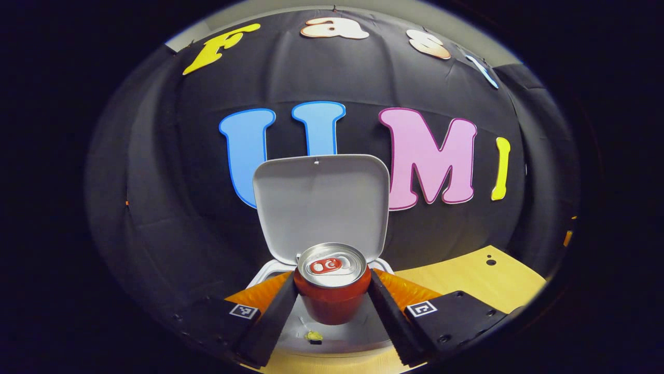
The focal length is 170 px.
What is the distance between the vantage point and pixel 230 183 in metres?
0.404

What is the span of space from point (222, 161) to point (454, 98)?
2.397 ft

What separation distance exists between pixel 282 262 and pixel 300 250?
41mm

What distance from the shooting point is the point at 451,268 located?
498 millimetres

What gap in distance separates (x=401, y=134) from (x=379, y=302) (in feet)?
1.351

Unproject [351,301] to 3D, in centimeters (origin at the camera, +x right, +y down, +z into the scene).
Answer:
(1.4, 9.3, 9.9)

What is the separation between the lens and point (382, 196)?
234mm

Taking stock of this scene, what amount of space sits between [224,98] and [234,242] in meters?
0.523

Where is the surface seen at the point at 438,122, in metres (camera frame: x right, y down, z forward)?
(0.303, -0.224, 0.363)

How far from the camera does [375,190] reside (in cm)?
23.0

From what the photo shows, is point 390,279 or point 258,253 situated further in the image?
point 258,253

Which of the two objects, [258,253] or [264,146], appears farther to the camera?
[258,253]

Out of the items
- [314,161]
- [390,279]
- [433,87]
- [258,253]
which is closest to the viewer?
[390,279]

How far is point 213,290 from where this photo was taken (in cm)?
50.8

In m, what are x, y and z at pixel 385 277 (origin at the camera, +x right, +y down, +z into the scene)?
(0.043, 0.079, 0.113)

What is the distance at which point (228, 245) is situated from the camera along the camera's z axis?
1.594 ft

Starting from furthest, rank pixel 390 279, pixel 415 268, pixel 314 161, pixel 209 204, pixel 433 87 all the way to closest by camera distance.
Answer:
1. pixel 415 268
2. pixel 209 204
3. pixel 433 87
4. pixel 314 161
5. pixel 390 279

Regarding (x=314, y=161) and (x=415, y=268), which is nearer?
(x=314, y=161)

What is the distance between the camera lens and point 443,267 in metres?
0.519

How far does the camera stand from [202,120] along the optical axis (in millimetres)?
338

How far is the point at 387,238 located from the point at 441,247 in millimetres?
269

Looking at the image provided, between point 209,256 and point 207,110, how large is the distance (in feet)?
2.012

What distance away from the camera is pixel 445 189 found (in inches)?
16.92
